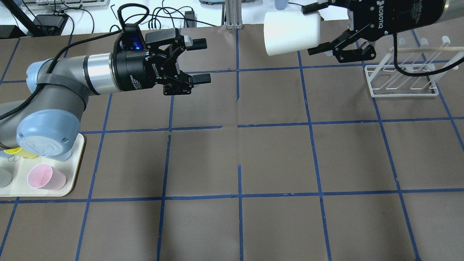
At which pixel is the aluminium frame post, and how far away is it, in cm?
(233, 8), 97.1 cm
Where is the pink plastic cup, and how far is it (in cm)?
(42, 175), 80.5 cm
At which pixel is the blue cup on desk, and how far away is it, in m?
(280, 4), 1.179 m
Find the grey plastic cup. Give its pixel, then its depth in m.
(6, 173), 0.827 m
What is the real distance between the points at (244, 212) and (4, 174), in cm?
78.4
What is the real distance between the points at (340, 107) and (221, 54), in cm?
49.9
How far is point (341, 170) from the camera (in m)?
0.80
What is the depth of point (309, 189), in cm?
78.0
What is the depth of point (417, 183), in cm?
77.3
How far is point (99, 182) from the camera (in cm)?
83.0
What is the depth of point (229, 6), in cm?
96.0
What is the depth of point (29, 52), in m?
1.09
